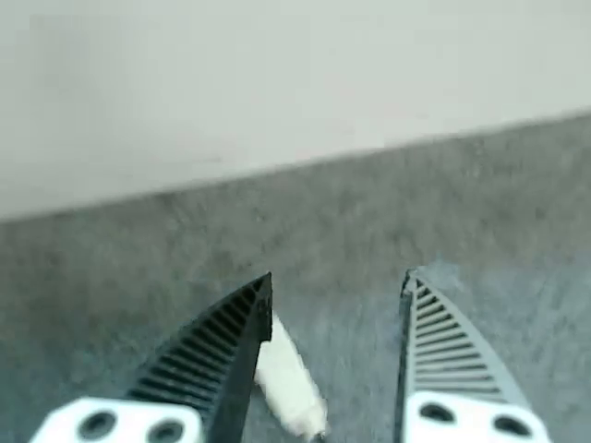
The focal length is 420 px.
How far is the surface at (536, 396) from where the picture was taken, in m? The camera is separated from the surface at (536, 396) by 0.208m.
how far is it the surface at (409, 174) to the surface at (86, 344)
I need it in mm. The real-world distance between the surface at (409, 174) and the surface at (86, 344) is approximately 224mm.
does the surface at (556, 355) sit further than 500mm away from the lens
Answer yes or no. no
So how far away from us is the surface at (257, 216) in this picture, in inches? The distance from the camera to the surface at (257, 216) is 10.8in.
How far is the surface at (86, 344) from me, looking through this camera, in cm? The surface at (86, 344) sits 24.0cm from the camera.
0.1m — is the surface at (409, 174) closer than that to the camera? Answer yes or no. no
